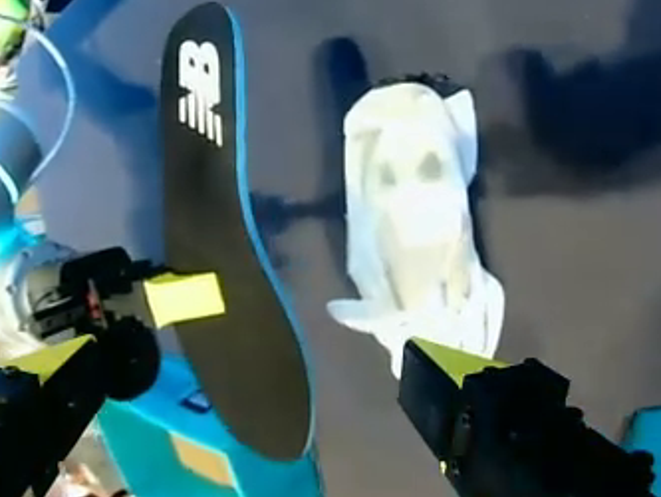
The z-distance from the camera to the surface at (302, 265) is 461 mm.
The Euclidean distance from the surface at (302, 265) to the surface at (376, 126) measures 240 mm.
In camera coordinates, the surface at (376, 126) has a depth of 247 mm.
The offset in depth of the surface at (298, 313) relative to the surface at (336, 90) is 110 mm.
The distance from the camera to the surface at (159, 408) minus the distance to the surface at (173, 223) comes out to 298 mm.
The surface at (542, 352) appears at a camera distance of 355 mm.
